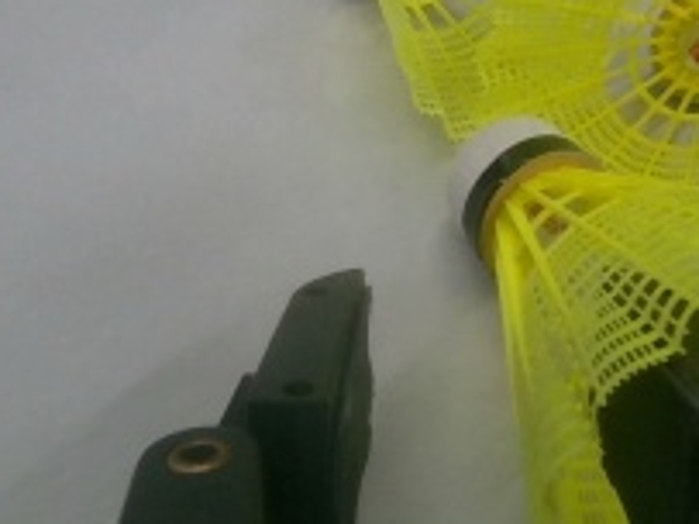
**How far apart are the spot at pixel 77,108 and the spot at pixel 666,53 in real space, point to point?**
5 inches.

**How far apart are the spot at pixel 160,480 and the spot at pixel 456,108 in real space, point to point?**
4 inches.

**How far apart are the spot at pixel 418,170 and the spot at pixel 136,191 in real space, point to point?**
2 inches.

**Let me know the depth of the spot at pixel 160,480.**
3 inches.

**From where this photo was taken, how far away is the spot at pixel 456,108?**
6 inches.

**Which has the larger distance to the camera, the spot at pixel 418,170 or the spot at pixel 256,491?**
The spot at pixel 418,170.

